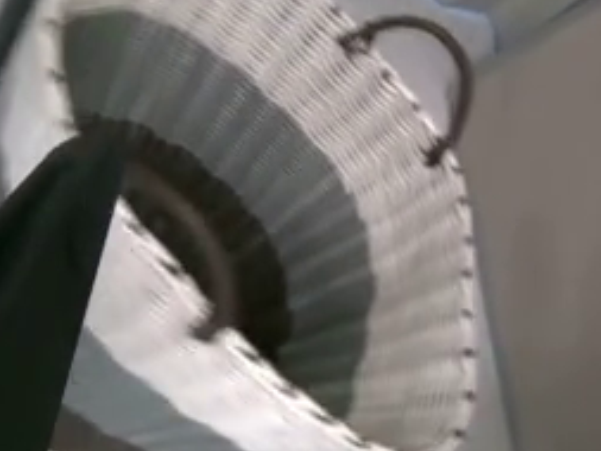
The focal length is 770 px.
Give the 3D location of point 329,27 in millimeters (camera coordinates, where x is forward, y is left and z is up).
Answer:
(697, -27, 182)

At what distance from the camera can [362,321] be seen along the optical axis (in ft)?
2.52

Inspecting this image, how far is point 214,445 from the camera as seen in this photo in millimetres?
657

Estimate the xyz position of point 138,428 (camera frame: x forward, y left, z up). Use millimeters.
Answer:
(694, 138, -174)

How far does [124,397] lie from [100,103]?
1.102 ft

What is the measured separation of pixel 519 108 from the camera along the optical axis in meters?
1.31

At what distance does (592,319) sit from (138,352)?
76.1 cm

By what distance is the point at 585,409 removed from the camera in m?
1.10

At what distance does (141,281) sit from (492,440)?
0.81 m

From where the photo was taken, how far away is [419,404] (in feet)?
2.09

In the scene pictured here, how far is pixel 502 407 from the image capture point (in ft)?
3.96

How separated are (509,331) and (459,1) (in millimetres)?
689

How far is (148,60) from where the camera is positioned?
31.68 inches

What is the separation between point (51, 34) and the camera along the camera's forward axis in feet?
1.66

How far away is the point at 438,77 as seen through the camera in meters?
1.49

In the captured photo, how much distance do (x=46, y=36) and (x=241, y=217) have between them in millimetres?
420

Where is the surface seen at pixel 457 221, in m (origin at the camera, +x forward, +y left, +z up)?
(0.681, -0.140, 0.004)
